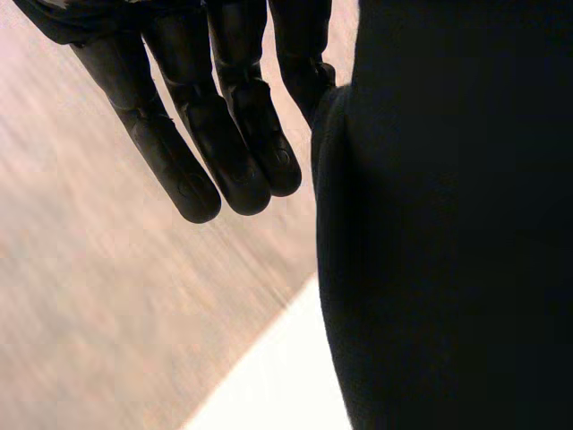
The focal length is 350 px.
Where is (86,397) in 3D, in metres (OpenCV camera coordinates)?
(-0.291, 0.260, 0.504)

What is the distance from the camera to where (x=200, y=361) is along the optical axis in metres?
0.59

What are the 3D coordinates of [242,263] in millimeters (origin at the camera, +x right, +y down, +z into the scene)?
(-81, 82, 630)

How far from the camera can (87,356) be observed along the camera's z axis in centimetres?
50.5

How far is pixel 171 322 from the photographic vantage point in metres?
0.56

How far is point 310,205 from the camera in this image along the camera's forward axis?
2.308ft

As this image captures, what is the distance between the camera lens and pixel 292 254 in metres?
0.68

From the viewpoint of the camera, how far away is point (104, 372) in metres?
0.52

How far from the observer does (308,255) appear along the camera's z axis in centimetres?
69.8

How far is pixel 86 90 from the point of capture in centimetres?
52.2

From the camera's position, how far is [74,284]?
0.50 metres

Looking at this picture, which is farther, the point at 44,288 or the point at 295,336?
the point at 295,336

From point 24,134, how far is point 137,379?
15.44 inches

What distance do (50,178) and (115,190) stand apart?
0.08 metres

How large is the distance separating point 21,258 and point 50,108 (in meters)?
0.21

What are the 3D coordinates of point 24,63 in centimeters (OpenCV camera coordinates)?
(-36.7, -21.7, 48.7)

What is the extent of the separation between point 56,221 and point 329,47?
60.5 centimetres

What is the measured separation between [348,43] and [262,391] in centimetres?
70.5

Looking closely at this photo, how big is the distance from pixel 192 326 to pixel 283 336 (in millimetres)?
154
